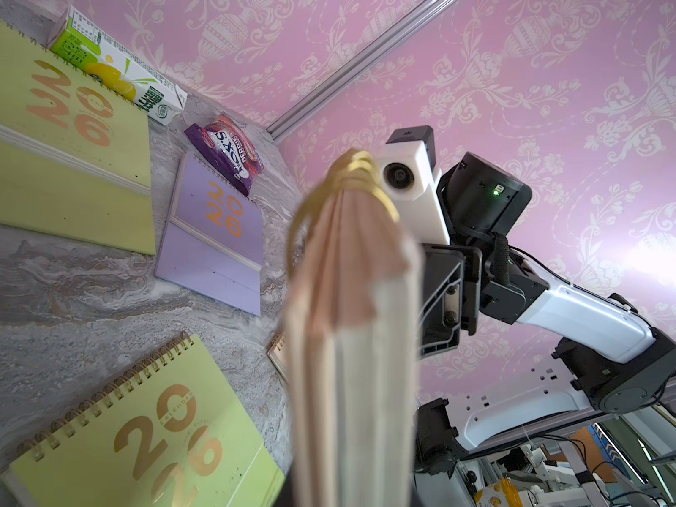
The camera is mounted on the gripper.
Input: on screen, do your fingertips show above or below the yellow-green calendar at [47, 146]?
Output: below
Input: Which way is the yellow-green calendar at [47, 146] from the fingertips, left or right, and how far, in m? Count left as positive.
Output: +0.275
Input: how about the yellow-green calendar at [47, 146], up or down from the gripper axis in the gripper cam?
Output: up
